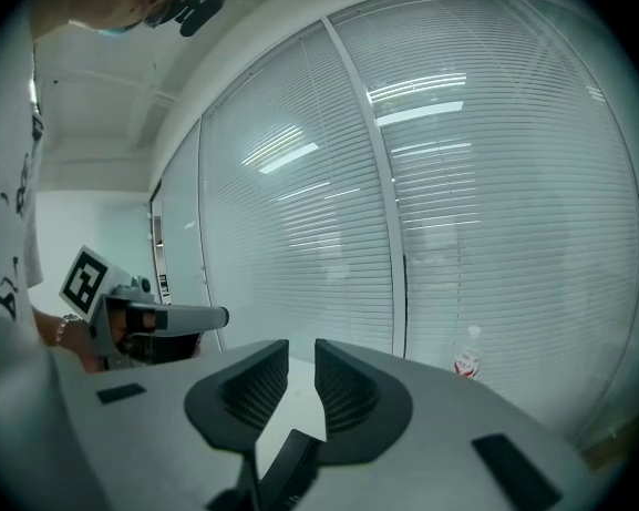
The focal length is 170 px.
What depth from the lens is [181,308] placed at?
0.12 m

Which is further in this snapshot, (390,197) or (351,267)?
(351,267)

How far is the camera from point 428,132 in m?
0.40

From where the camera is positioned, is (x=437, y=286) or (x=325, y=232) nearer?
(x=437, y=286)

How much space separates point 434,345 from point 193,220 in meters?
1.50

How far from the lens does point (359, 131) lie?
0.49 meters

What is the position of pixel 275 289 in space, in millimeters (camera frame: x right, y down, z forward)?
(-193, 151, 706)

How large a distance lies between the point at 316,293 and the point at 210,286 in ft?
2.55

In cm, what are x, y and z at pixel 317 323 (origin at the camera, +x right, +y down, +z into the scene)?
(-0.7, 26.4, 62.4)

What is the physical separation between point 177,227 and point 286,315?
1.30m

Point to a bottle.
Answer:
(465, 364)

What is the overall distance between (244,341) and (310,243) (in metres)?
0.72

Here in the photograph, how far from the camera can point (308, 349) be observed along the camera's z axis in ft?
2.14

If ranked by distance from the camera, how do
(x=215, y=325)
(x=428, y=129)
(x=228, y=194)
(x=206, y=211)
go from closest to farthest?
1. (x=215, y=325)
2. (x=428, y=129)
3. (x=228, y=194)
4. (x=206, y=211)

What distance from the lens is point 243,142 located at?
29.14 inches

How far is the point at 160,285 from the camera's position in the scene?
1.74 m

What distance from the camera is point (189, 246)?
41.57 inches

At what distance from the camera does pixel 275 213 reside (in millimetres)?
674
